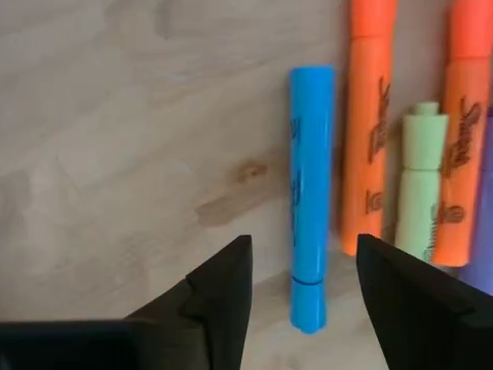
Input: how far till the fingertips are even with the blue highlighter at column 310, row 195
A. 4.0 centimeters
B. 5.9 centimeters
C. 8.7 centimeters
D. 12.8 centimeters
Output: A
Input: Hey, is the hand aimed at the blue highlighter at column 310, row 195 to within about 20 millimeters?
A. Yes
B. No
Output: A
